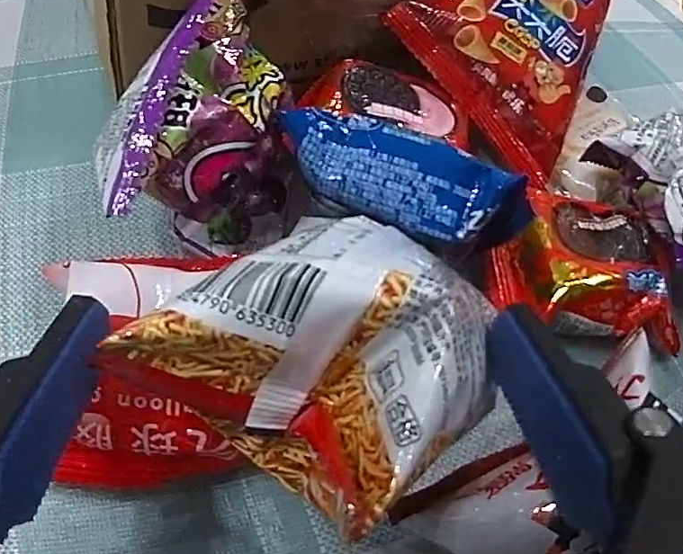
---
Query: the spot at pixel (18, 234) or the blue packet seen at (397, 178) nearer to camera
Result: Of the blue packet seen at (397, 178) and the spot at pixel (18, 234), the one nearer the lens is the blue packet seen at (397, 178).
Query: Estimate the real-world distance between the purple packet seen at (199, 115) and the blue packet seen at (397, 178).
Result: Measured point to point, the purple packet seen at (199, 115) and the blue packet seen at (397, 178) are 0.071 m apart.
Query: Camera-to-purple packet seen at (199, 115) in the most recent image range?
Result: The purple packet seen at (199, 115) in the most recent image lies at roughly 0.179 m from the camera.
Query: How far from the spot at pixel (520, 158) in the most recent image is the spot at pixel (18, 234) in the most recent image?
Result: The Euclidean distance from the spot at pixel (18, 234) in the most recent image to the spot at pixel (520, 158) in the most recent image measures 0.244 m.
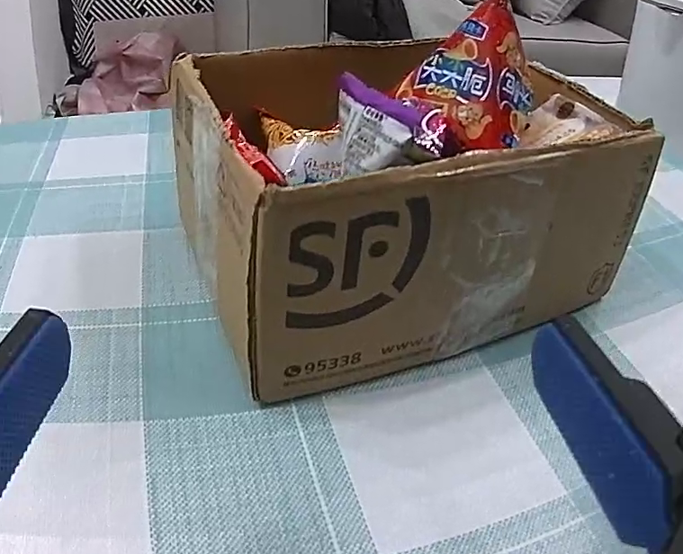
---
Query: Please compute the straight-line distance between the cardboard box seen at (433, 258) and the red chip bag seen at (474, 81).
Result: The red chip bag seen at (474, 81) lies at a distance from the cardboard box seen at (433, 258) of about 0.113 m.
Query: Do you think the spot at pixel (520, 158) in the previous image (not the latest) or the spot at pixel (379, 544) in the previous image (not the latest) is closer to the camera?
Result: Comparing the spot at pixel (520, 158) in the previous image (not the latest) and the spot at pixel (379, 544) in the previous image (not the latest), the smaller distance from the camera belongs to the spot at pixel (379, 544) in the previous image (not the latest).
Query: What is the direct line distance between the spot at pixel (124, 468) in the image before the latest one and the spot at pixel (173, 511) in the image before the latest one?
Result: The direct distance between the spot at pixel (124, 468) in the image before the latest one and the spot at pixel (173, 511) in the image before the latest one works out to 0.026 m.
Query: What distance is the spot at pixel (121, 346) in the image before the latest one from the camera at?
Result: The distance from the camera to the spot at pixel (121, 346) in the image before the latest one is 0.130 m.
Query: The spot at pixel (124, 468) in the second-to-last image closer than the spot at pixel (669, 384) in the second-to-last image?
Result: yep
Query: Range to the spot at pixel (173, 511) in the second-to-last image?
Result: The distance from the camera to the spot at pixel (173, 511) in the second-to-last image is 0.172 m.
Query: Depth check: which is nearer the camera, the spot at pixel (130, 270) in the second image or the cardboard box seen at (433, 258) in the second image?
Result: Checking the spot at pixel (130, 270) in the second image against the cardboard box seen at (433, 258) in the second image, the one with less depth is the cardboard box seen at (433, 258) in the second image.
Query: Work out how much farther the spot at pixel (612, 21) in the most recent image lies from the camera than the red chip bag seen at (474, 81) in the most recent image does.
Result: The front-to-back separation from the red chip bag seen at (474, 81) in the most recent image back to the spot at pixel (612, 21) in the most recent image is 1.716 m.
